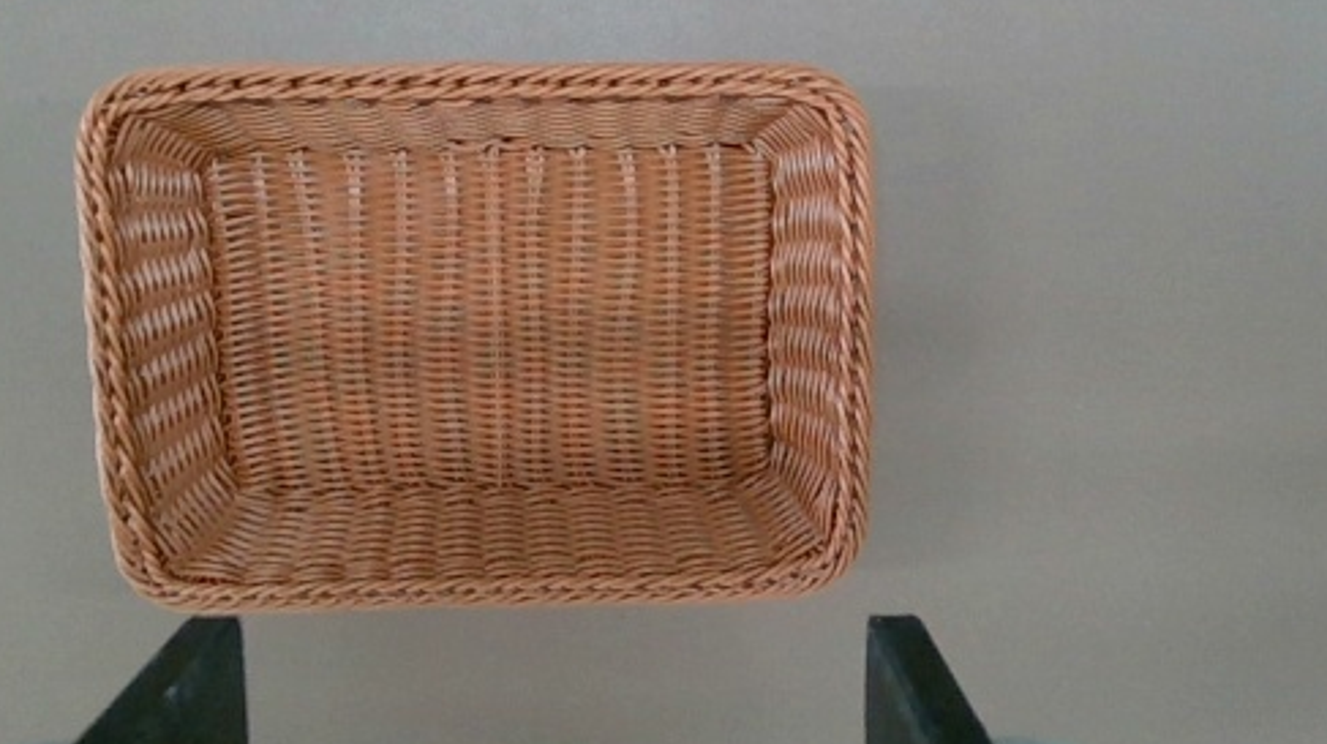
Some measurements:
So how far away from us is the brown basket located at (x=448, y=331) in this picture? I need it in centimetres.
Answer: About 51.5 centimetres.
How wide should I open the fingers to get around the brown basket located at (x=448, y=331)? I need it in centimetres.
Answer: 23.0 centimetres or so.
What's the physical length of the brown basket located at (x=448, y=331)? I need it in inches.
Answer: Around 12.7 inches long.
